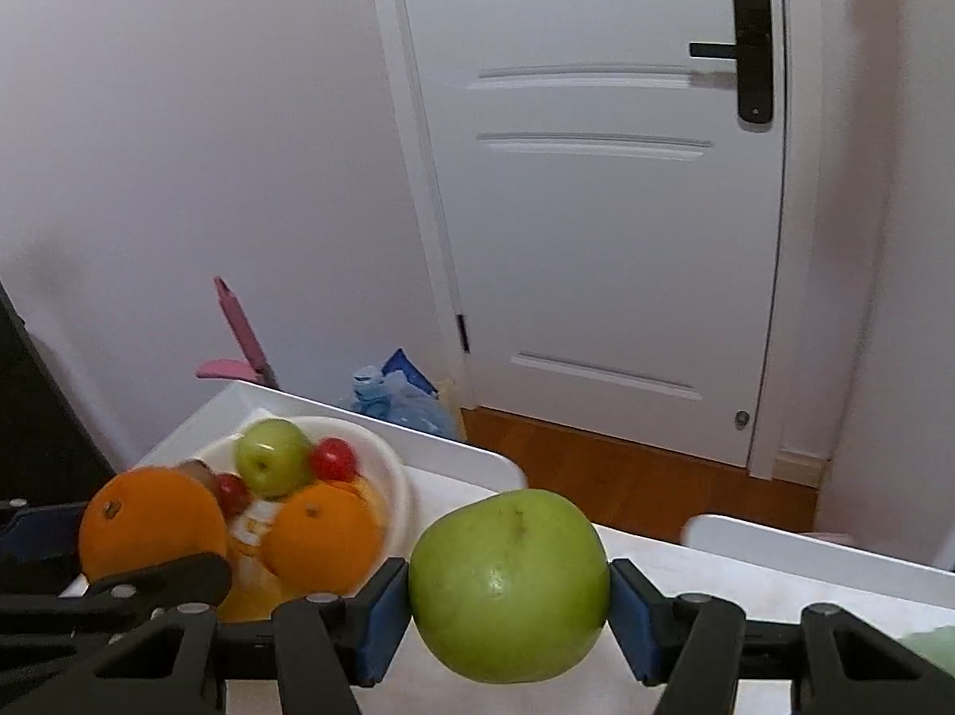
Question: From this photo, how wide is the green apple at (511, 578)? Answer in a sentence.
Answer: The green apple at (511, 578) has a width of 4.2 centimeters.

